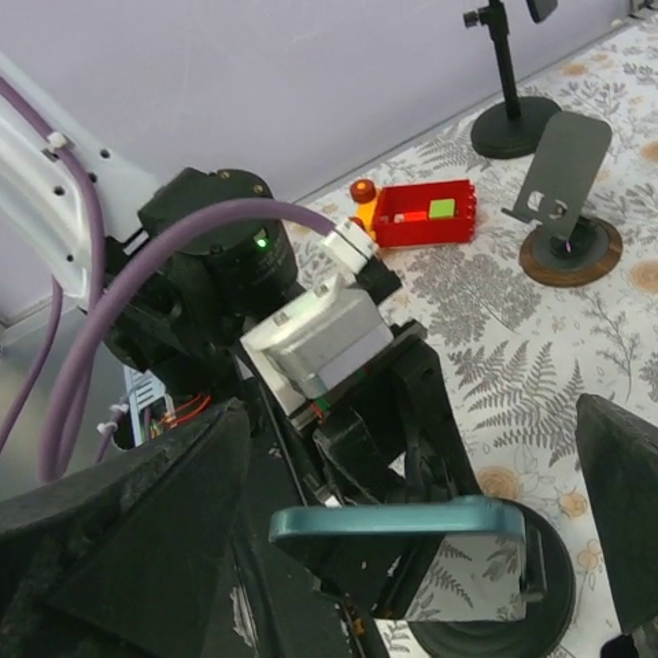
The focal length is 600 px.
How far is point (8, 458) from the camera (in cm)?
60.2
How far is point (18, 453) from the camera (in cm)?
60.4
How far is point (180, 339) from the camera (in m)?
0.350
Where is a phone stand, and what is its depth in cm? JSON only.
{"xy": [549, 206], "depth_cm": 50.4}
